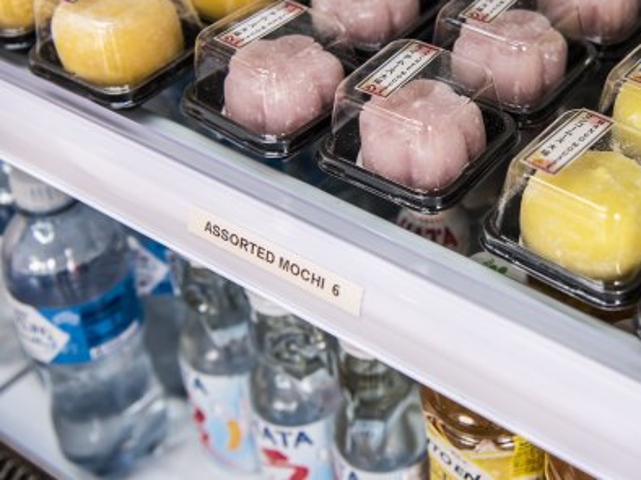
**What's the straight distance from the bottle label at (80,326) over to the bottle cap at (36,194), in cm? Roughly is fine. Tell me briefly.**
Straight line: 7 cm.

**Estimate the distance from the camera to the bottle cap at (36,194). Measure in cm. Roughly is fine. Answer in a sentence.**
It's roughly 78 cm from the lens.

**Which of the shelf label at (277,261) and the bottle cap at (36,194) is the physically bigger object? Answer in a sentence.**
It's the shelf label.

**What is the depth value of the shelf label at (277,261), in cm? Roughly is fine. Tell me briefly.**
63 cm from the camera.

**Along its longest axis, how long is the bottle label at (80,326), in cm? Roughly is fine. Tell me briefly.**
6 cm end to end.

